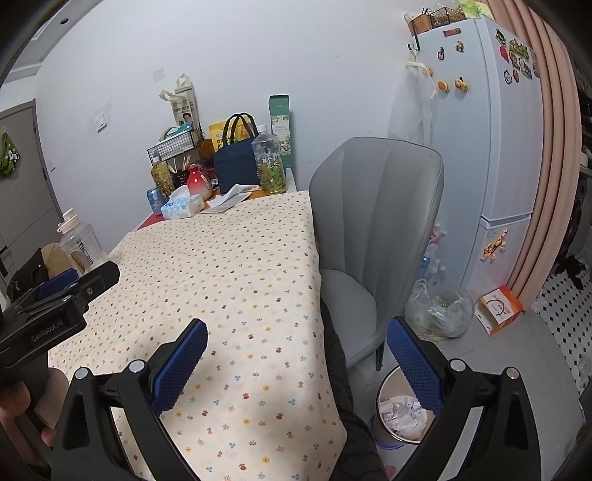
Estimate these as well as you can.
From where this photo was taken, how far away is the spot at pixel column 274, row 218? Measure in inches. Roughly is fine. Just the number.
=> 23
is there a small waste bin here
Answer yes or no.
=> Yes
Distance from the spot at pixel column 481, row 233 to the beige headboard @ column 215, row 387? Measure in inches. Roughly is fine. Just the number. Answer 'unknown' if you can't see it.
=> unknown
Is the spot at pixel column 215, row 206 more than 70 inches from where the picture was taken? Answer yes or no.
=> No
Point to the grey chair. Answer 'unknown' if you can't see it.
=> column 374, row 229
